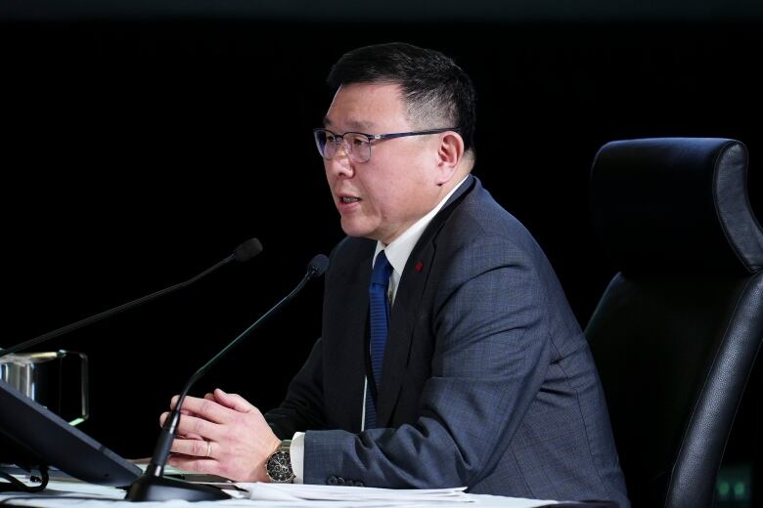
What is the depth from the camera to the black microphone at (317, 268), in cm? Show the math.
Edges: (320, 253), (188, 502)
Physical size across the line of sight ~ 29.5 cm
Size in pixels = sqrt((320 - 188)**2 + (502 - 253)**2) = 282 px
Focal length ~ 4790 px
Distance from the camera = focal length * physical size / size in pixels = 4790 * 29.5 / 282 = 501.1 cm
